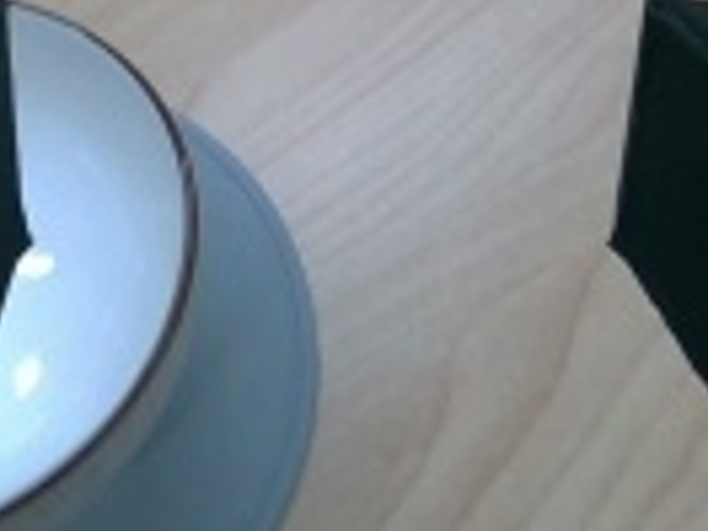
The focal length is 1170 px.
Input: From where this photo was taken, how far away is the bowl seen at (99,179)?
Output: around 20.4 cm
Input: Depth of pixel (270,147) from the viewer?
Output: around 30.0 cm
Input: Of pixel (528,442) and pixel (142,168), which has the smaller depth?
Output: pixel (142,168)
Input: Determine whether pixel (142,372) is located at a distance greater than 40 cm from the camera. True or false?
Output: false
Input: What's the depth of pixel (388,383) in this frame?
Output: around 27.3 cm
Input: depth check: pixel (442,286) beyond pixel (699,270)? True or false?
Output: true
